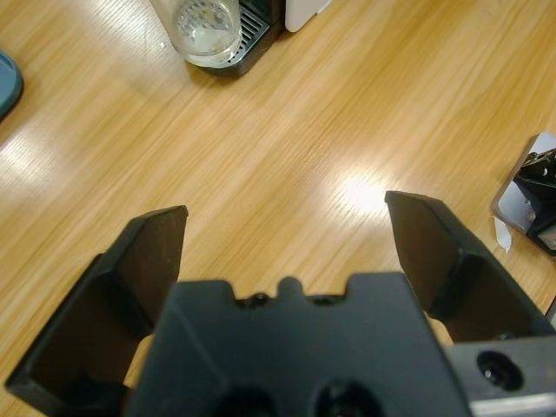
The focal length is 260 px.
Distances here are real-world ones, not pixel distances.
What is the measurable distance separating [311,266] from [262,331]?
204mm

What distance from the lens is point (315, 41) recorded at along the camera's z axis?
275 millimetres

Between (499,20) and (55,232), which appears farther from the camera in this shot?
(499,20)

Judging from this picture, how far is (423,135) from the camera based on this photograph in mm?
269

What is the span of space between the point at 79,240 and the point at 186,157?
0.413ft

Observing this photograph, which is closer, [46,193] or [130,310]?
[130,310]

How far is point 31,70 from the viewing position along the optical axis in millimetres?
256

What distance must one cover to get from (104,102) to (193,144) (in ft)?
0.326

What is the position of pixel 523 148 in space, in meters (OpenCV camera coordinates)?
(0.259, -0.083, 0.273)

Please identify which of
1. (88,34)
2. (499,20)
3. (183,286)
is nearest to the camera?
(183,286)

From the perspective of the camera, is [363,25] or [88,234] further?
[363,25]

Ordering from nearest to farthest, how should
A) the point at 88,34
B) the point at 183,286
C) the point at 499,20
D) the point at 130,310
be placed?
the point at 183,286, the point at 130,310, the point at 88,34, the point at 499,20

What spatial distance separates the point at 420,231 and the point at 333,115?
0.680 feet

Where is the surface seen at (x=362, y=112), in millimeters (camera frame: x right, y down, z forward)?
(82, -117, 269)

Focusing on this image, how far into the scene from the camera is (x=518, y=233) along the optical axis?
26.2 centimetres

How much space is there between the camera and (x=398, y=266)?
253 millimetres

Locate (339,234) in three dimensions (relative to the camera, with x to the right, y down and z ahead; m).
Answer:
(0.055, 0.009, 0.253)

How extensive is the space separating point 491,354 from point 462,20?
389 millimetres

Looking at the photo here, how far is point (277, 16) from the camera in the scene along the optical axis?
0.798ft

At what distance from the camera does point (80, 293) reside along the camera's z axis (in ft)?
0.213

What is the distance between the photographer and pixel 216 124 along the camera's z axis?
0.260 meters

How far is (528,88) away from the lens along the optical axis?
0.282 metres

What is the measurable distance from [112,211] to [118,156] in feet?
0.178
